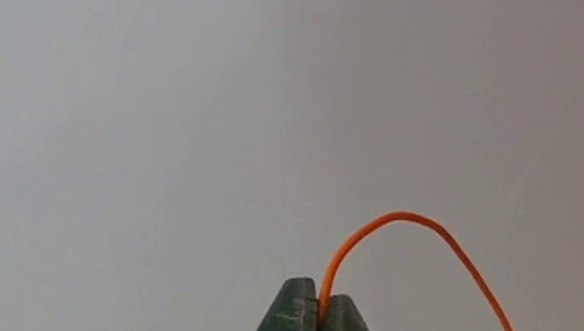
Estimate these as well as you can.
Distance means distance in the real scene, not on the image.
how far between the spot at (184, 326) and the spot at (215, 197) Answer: 8.2cm
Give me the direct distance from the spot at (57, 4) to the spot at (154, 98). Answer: 7.2cm
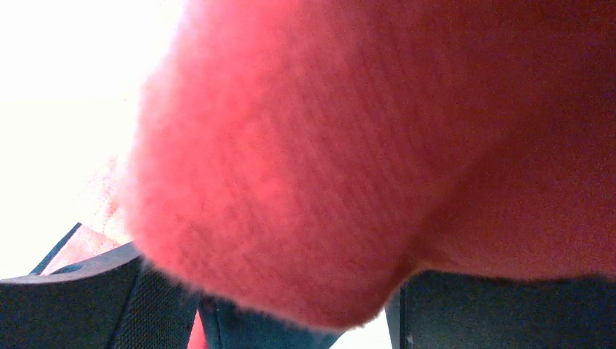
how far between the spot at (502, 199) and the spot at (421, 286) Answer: 3.8cm
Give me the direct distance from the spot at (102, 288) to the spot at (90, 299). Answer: 0.4cm
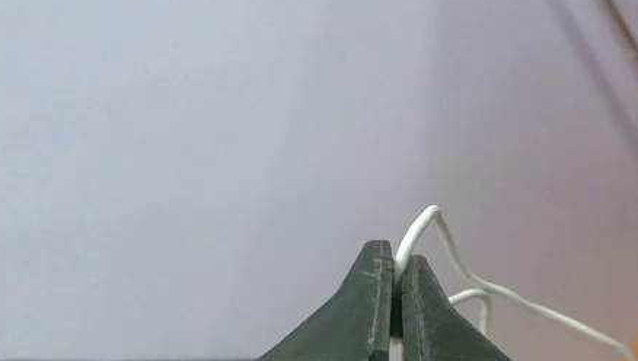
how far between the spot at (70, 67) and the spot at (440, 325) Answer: 58.8cm
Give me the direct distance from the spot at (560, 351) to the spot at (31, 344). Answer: 63.7cm
